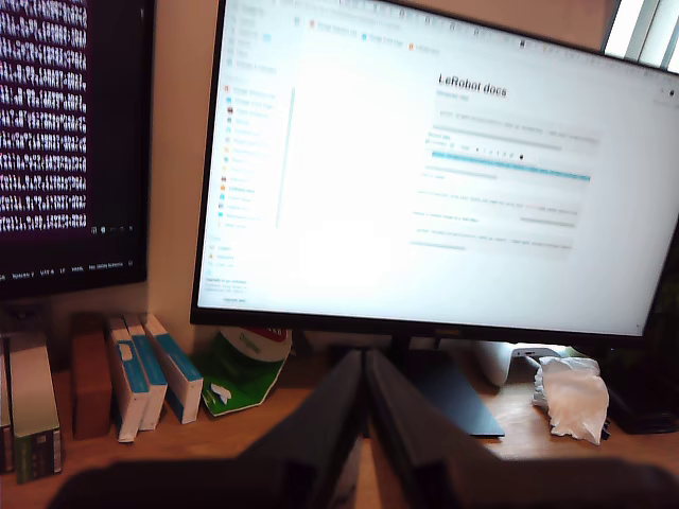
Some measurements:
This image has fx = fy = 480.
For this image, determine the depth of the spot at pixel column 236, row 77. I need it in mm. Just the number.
420

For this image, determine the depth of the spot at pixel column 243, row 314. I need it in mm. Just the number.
475

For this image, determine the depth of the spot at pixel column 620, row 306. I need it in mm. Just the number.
590

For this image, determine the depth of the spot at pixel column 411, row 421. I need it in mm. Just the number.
91

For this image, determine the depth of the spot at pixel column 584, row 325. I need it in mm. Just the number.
585

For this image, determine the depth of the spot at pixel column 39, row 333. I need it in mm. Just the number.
495

